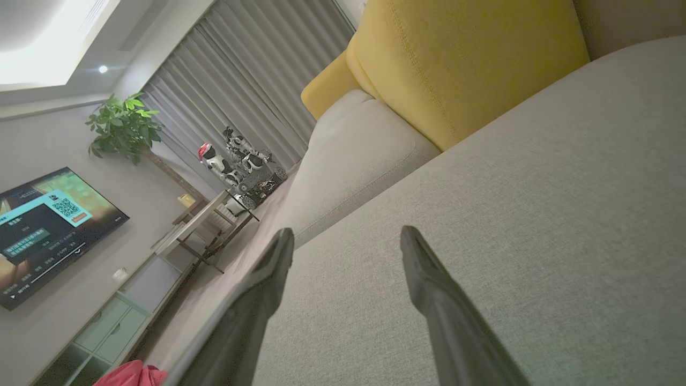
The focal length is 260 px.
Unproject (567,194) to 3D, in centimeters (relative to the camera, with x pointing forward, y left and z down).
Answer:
(22.5, -19.5, -1.7)

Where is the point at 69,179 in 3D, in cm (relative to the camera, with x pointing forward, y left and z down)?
(239.3, 258.8, -33.3)

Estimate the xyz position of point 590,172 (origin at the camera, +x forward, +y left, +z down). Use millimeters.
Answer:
(225, -217, -37)

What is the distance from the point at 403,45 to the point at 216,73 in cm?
378.9

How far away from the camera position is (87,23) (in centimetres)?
247.2

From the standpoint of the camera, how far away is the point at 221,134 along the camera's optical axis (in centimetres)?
378.9

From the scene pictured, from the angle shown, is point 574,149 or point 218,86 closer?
point 574,149

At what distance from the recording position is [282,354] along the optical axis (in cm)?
31.5

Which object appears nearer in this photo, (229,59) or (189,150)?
(229,59)

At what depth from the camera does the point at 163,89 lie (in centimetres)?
353.0

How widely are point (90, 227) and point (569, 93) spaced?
129.63 inches

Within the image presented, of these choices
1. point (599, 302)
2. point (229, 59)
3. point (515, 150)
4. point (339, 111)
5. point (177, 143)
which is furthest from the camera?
point (177, 143)

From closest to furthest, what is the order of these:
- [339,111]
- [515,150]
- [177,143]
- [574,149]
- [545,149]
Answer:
[574,149] < [545,149] < [515,150] < [339,111] < [177,143]

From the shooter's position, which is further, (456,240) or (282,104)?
(282,104)

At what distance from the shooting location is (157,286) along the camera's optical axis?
2.276 metres

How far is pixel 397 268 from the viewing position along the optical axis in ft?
0.952

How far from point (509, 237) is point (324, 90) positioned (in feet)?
9.409

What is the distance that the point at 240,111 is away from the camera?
3658mm

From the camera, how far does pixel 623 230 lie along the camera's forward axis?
0.581 ft

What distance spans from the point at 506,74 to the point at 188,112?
4.198 metres

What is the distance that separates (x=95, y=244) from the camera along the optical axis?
2296 millimetres

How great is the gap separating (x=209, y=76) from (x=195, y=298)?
288.8cm

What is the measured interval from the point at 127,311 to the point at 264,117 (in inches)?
109.20
